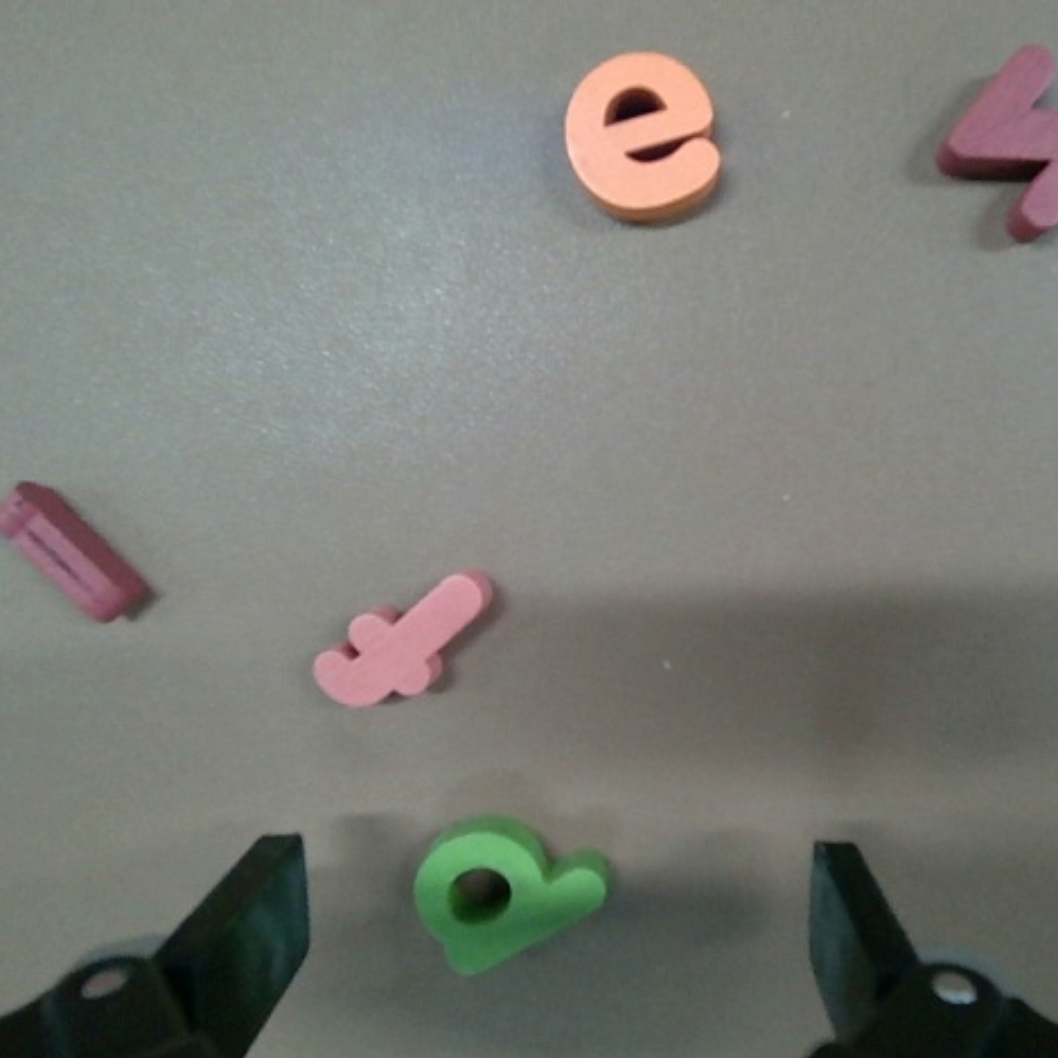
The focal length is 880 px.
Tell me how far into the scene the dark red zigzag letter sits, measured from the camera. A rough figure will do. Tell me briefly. Depth: 6 in.
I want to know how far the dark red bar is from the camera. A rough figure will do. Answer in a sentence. It's roughly 6 in from the lens.
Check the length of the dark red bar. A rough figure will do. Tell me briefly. close to 1 in
